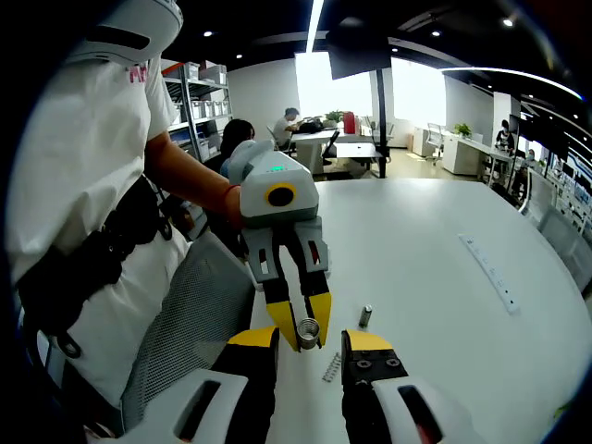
Of the surface at <400, 210> and the surface at <388, 356>, nearest the camera position is the surface at <388, 356>.
The surface at <401, 305> is at a depth of 0.329 meters.
The surface at <258, 119> has a depth from the camera of 3.706 meters.
